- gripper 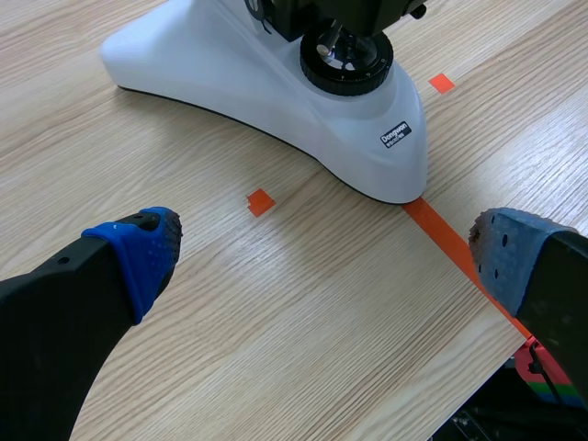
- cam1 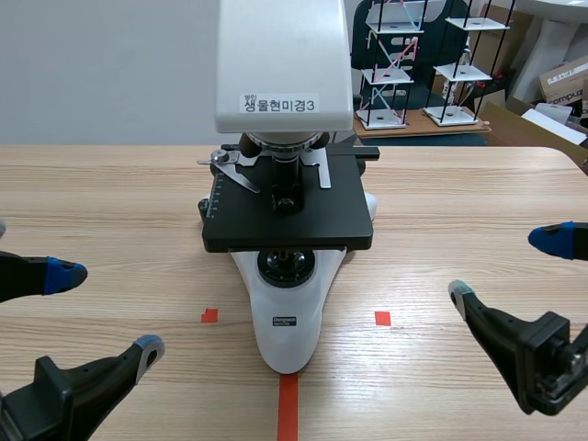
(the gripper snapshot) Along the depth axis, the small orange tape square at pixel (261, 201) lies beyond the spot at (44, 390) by 0.23 m.
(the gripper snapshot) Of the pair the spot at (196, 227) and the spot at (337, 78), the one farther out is the spot at (196, 227).
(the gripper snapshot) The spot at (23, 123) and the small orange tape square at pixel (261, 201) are 0.23 m apart.
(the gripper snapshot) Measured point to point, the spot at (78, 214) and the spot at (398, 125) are 0.26 m apart.
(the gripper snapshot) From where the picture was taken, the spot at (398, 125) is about 0.26 m away.
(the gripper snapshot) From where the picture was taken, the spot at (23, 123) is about 0.32 m away.
